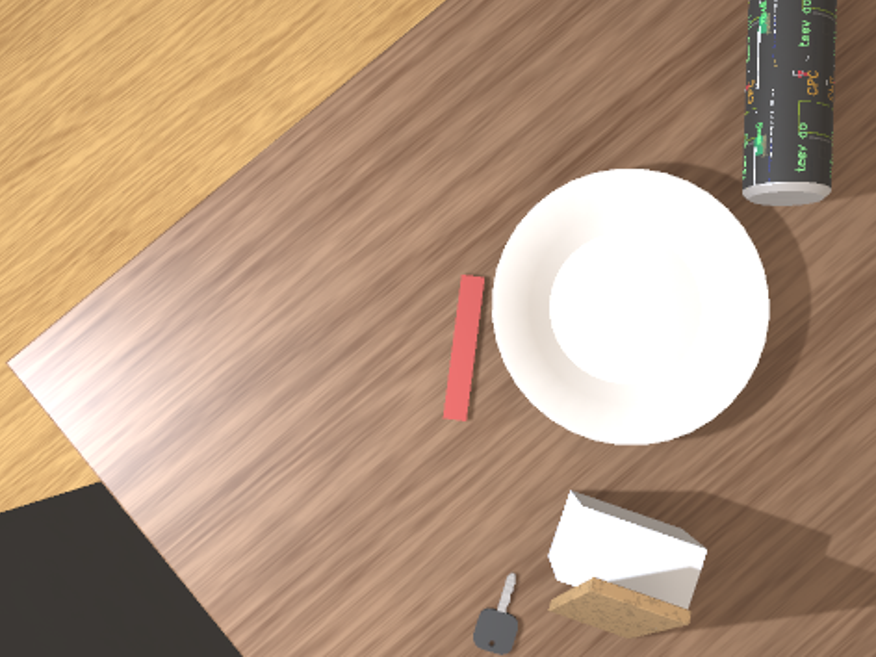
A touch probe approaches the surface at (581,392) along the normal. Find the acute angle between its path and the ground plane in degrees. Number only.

63

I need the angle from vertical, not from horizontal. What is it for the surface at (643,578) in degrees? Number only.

90

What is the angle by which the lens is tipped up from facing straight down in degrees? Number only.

4

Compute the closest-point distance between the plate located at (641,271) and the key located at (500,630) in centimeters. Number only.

10

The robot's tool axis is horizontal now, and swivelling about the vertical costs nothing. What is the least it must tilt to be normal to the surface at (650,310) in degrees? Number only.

90

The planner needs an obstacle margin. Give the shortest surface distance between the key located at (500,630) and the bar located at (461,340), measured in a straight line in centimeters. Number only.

10

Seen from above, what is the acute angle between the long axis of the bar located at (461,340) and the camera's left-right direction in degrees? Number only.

83

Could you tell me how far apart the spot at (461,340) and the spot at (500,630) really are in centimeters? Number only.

19

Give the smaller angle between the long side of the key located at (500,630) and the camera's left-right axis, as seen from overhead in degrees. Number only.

73

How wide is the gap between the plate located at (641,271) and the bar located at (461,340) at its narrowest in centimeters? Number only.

2

